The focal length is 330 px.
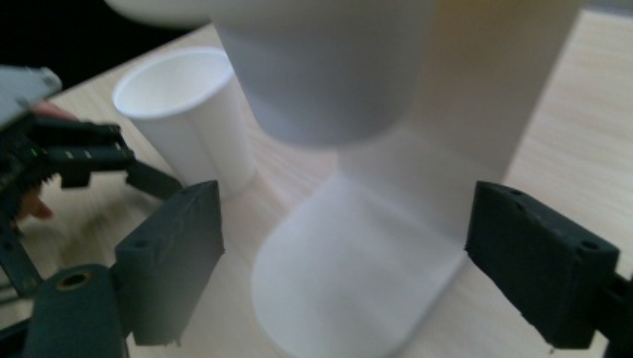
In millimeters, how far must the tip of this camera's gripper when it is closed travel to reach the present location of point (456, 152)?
86

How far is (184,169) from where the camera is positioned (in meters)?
0.23

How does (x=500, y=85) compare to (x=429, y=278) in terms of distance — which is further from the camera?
(x=429, y=278)

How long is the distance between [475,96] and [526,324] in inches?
4.80

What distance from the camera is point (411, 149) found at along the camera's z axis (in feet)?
0.60

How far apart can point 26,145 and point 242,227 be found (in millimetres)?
139

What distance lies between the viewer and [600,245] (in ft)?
0.20

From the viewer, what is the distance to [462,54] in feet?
0.44

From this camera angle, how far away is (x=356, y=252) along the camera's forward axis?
7.76 inches

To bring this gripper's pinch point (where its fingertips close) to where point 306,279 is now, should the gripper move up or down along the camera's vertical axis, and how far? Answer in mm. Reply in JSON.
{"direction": "down", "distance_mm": 52}

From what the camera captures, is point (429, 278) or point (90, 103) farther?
point (90, 103)

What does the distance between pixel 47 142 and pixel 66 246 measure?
76mm

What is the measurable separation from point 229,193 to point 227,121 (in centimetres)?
6.0

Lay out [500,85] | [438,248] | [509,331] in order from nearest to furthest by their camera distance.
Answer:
[500,85] < [509,331] < [438,248]

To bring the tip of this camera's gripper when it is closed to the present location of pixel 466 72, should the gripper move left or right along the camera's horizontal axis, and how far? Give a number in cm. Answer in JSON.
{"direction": "right", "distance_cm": 5.5}

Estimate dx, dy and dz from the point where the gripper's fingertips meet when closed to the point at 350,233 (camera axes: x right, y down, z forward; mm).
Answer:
(13, 28, 95)

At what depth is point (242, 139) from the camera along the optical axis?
23.7 cm

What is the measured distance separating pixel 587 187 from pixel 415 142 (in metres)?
0.13

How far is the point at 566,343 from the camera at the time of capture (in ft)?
0.22

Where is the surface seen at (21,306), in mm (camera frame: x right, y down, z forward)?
(-180, 78, 197)

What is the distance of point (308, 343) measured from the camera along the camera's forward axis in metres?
0.17

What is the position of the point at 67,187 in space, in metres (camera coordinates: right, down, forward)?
(-0.168, 0.006, 0.218)

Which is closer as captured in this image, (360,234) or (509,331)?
(509,331)

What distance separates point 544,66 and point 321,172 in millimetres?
164

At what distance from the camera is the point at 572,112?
265mm

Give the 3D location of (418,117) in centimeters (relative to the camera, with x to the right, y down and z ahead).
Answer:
(5.3, -3.2, 16.7)

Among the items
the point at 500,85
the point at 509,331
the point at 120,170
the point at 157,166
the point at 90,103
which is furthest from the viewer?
the point at 90,103
